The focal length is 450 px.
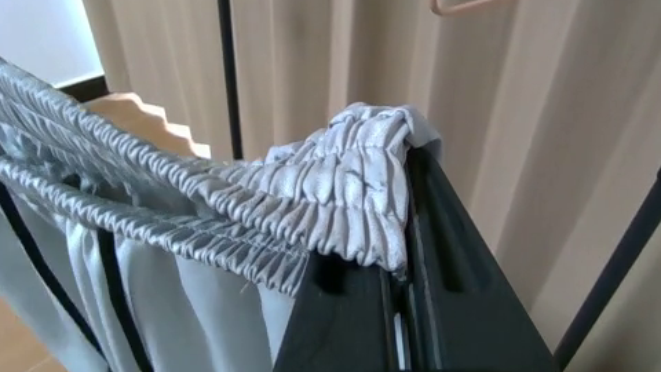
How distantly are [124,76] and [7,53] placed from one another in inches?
25.59

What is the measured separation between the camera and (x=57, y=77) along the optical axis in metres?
1.90

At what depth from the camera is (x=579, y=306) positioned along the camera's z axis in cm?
77.9

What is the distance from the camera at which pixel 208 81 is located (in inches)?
47.63

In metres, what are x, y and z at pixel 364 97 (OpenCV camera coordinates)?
(0.067, -0.172, 0.857)

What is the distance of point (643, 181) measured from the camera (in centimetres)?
59.6

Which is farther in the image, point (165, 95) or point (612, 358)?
point (165, 95)

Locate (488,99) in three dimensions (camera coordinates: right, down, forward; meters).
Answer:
(0.240, -0.131, 0.665)

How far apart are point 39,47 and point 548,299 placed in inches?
78.07

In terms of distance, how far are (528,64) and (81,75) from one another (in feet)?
6.24

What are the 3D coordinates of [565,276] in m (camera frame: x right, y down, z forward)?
(0.414, 0.158, 0.769)

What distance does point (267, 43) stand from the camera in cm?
101.6

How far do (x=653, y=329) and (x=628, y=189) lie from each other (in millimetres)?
247

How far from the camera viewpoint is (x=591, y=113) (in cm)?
60.8

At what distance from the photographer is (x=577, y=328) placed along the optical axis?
0.55 metres

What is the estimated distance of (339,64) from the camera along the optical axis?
0.86 meters

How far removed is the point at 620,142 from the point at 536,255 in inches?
10.89

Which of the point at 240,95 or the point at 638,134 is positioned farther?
the point at 240,95

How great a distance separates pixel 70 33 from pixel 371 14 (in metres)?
1.58

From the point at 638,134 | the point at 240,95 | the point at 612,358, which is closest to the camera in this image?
the point at 638,134

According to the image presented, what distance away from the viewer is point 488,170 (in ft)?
2.48

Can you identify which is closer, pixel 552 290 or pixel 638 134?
pixel 638 134

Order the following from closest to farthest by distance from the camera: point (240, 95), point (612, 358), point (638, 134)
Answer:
point (638, 134), point (612, 358), point (240, 95)
